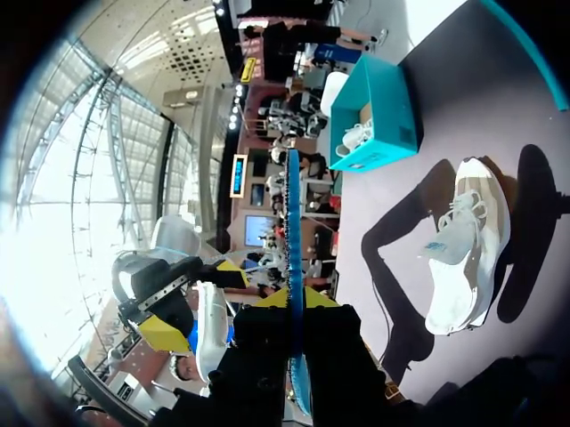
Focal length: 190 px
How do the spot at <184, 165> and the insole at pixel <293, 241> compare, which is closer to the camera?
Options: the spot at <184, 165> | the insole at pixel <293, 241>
the insole at pixel <293, 241>
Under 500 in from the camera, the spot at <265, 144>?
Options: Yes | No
Yes
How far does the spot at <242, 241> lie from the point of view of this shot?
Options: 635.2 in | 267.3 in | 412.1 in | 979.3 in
267.3 in
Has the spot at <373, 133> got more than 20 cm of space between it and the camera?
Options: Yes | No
Yes
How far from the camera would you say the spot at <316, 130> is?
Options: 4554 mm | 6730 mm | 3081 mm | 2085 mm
4554 mm
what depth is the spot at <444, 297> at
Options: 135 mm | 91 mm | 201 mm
201 mm
